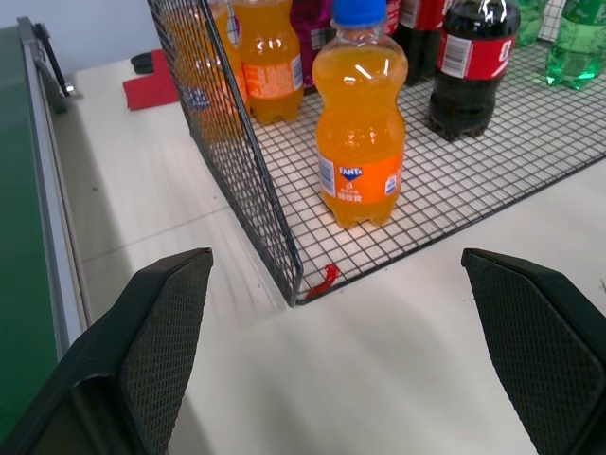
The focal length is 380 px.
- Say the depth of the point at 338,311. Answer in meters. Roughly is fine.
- Around 0.25 m
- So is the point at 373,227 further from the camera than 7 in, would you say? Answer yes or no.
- Yes
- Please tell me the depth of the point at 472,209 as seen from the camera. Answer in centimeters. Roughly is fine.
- Around 31 cm
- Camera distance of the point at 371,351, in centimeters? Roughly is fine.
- Around 23 cm
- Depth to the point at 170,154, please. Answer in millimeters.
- Around 391 mm
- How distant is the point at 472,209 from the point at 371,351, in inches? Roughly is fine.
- Around 6 in
